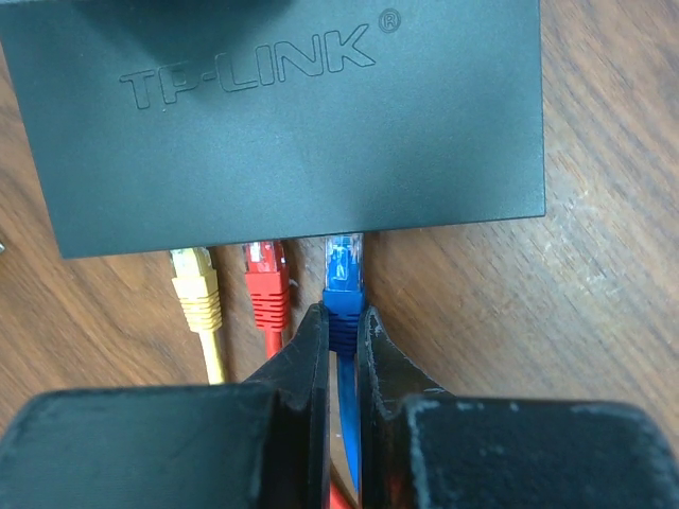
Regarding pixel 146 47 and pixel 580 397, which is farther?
pixel 580 397

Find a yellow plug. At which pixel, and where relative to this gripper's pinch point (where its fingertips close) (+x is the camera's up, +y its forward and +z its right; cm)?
(194,284), offset (1.0, -0.2, -5.3)

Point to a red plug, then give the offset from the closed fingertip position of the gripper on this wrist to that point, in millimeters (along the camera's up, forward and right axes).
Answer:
[263, 281], offset (11, -10, -27)

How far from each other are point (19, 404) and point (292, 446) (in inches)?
8.98

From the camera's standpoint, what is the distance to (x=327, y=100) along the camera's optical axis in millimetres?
111

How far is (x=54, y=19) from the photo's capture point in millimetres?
122

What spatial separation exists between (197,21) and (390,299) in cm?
10.4

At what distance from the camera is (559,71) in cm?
12.1

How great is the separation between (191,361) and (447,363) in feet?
0.344

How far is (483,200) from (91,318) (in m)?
0.170

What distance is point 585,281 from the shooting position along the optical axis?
0.133 meters

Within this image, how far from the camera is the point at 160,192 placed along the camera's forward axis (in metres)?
0.127

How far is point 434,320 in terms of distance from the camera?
14.8 centimetres

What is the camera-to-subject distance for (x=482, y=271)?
5.51 inches

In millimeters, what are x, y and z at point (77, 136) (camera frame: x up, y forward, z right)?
(39, 128, -84)

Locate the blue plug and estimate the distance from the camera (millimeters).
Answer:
[343, 308], 130 millimeters

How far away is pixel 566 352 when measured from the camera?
140 mm

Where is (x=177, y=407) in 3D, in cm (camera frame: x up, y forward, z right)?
(-1.2, 3.3, -1.4)

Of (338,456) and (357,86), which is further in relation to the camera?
(338,456)
